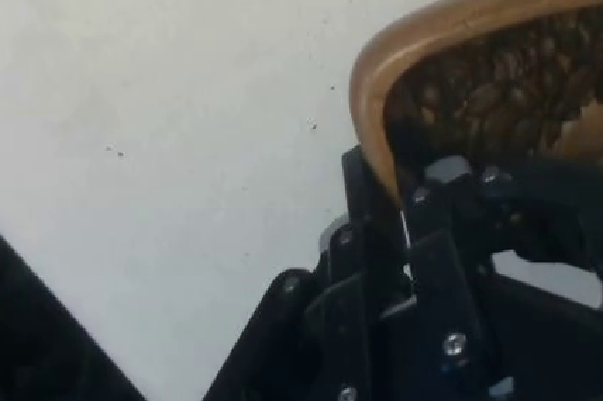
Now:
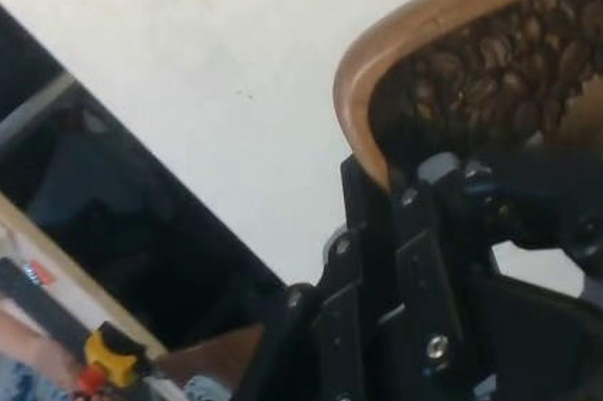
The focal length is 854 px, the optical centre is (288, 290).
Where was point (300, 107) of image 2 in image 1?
[179, 168]
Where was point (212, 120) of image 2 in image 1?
[68, 178]
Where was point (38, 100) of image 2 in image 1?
out of view
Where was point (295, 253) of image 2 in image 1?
[138, 332]
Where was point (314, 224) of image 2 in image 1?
[169, 298]
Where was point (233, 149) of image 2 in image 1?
[87, 212]
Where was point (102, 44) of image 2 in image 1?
out of view
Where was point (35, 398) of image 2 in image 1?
out of view
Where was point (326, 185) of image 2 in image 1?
[192, 254]
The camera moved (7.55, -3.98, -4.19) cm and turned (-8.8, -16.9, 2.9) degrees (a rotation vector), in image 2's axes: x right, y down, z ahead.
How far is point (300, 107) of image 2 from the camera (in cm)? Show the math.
Same point in image 1: (179, 168)
Lens distortion: small
Without the rotation = (179, 168) rotated by (8.8, 16.9, -2.9) degrees = (424, 28)
Shift in x = 424 - 300 = 124 px
Pixels from centre = 424 - 288 = 136 px
Depth = (focal length * move right - pixels from centre * move ahead) / shift = (854 * 7.55 - 136 * (-4.19)) / 124 = (6447.7 - (-569.84)) / 124 = 7017.54 / 124 = 56.6 cm
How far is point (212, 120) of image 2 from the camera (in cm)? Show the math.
Same point in image 1: (68, 178)
Lens distortion: small
Without the rotation = (68, 178) rotated by (8.8, 16.9, -2.9) degrees = (314, 51)
Shift in x = 314 - 212 = 102 px
Pixels from centre = 314 - 288 = 26 px
Depth = (focal length * move right - pixels from centre * move ahead) / shift = (854 * 7.55 - 26 * (-4.19)) / 102 = (6447.7 - (-108.94)) / 102 = 6556.64 / 102 = 64.3 cm
